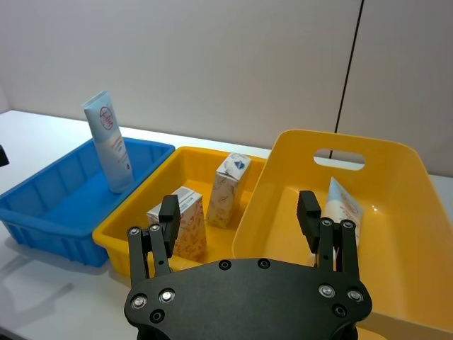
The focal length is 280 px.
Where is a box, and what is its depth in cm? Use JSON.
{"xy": [230, 173], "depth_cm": 37.3}
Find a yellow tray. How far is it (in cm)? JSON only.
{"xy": [406, 235], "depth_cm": 35.2}
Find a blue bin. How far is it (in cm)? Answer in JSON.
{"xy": [51, 212], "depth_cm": 45.6}
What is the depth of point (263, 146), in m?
0.616
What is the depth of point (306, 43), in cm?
46.1
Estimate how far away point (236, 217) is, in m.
0.441
